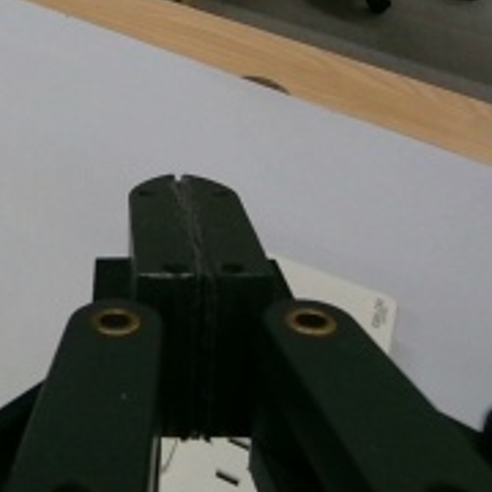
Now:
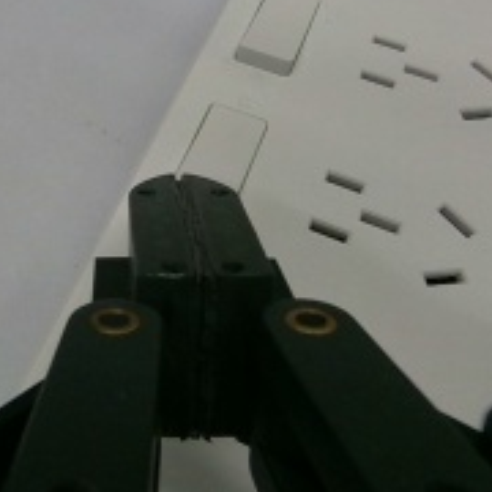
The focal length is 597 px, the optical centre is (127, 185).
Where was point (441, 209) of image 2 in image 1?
hidden
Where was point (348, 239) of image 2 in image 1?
[238, 483]
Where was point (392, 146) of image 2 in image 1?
hidden
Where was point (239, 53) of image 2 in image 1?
hidden
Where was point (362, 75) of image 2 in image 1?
hidden
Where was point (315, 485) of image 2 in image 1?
on the gripper
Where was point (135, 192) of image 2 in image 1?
on the gripper
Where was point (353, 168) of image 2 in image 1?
hidden
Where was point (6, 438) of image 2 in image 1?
on the gripper
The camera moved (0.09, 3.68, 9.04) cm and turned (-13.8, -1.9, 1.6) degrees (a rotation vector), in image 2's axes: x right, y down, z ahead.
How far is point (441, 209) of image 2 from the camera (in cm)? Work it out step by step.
Same point in image 1: hidden, so can't triangulate
Depth by eye ≈ 12.3 cm
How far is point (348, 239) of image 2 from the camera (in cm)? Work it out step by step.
Same point in image 1: (238, 483)
Lens distortion: small
With the camera's turn undone = (238, 483) rotated by (13.8, 1.9, -1.6) degrees = (254, 318)
Disparity in x = 254 − 348 = -94 px
Pixels from centre = 254 − 127 = 127 px
Depth = (focal length × move right − pixels from centre × move ahead) / disparity = (597 × 0.09 − 127 × 9.04) / (-94) = (53.73 − 1148.08) / (-94) = -1094.35 / (-94) = 11.6 cm
